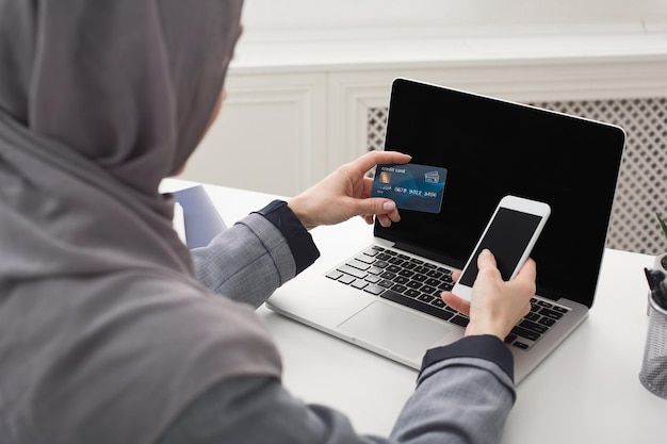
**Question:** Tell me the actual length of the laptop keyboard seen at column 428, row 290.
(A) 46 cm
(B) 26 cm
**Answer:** (B)

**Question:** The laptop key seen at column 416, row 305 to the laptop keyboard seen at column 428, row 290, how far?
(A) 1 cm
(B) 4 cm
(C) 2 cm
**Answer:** (B)

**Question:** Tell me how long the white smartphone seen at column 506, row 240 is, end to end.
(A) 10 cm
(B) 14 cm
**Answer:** (B)

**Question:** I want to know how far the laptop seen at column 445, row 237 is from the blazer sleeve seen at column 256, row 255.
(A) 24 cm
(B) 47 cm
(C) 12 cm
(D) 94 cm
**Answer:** (A)

